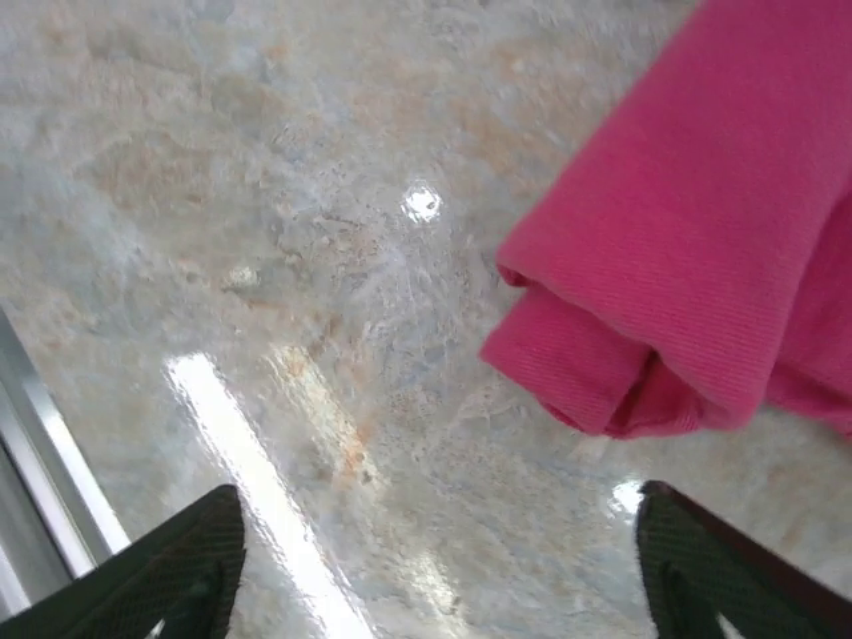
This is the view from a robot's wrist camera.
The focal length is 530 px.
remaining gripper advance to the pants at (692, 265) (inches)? Around 1.9 inches forward.
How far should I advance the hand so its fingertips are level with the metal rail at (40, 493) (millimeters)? Approx. 89 millimeters.
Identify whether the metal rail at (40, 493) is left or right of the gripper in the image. Left, I think.
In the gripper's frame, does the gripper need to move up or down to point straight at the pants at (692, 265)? In the gripper's own frame, the vertical direction toward the pants at (692, 265) is up.
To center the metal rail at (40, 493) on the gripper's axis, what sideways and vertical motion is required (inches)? Go 6.4 inches to the left and 3.2 inches down.
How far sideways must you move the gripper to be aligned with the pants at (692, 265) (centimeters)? Should be 6.1 centimeters to the right.
